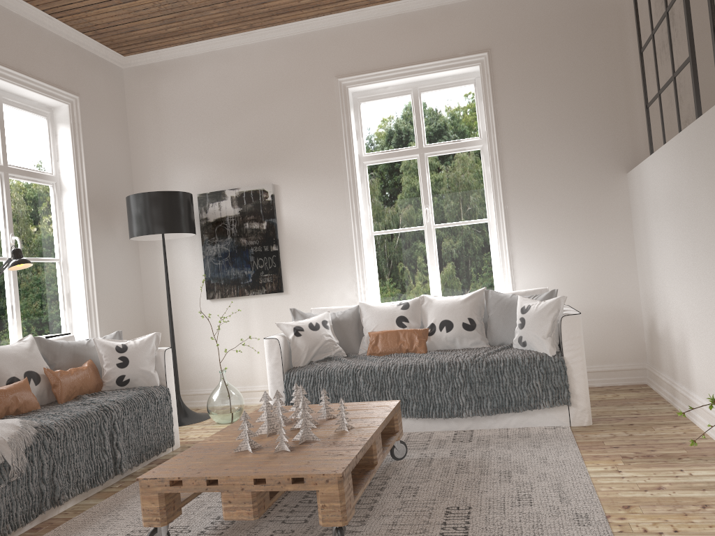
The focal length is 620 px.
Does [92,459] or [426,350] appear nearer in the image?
[92,459]

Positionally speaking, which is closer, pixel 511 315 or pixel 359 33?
pixel 511 315

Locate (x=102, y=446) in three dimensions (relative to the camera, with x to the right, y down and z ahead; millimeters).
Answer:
(-1299, 908, 3153)

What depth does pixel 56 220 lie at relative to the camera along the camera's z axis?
4.75m

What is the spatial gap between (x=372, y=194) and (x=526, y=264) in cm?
138

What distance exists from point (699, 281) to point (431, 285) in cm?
225

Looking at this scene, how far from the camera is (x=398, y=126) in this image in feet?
16.8

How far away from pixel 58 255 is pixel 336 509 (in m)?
3.59

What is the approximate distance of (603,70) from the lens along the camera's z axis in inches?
179

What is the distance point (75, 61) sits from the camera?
16.0 ft

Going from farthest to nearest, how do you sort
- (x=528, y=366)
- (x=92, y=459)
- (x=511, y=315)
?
(x=511, y=315), (x=528, y=366), (x=92, y=459)

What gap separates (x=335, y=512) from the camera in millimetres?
2078

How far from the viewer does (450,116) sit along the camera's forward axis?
198 inches

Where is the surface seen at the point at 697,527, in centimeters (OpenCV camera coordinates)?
(114, 87, 208)

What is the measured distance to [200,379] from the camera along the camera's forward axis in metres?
5.32

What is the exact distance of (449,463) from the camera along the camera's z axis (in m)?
3.04

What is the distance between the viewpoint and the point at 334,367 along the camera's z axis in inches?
152

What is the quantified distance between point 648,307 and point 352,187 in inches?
93.3

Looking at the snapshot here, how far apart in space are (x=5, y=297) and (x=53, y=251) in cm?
60

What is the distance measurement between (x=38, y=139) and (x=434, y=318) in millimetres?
3253

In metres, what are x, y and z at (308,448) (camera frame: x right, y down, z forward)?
(-0.19, 0.71, 2.44)

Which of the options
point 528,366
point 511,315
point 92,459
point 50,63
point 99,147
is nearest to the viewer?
point 92,459

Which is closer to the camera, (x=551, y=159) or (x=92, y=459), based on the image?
(x=92, y=459)
